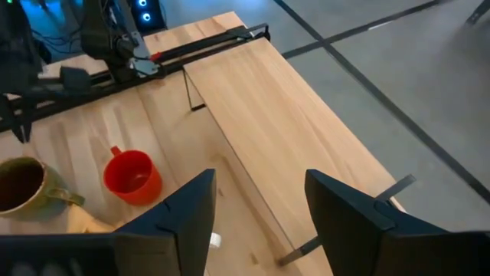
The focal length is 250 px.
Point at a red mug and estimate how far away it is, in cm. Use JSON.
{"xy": [132, 175], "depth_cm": 50.5}
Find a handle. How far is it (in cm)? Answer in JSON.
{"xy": [57, 192], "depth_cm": 40.4}
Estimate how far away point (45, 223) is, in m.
0.460
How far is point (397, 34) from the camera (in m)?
2.176
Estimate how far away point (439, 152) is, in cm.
157.9
